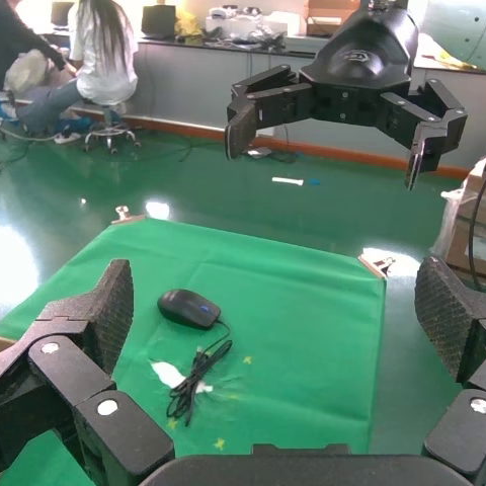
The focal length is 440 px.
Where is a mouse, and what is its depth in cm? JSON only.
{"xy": [189, 309], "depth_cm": 68.4}
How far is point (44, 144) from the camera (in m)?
3.23
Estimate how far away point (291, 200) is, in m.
2.60
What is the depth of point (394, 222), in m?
2.43
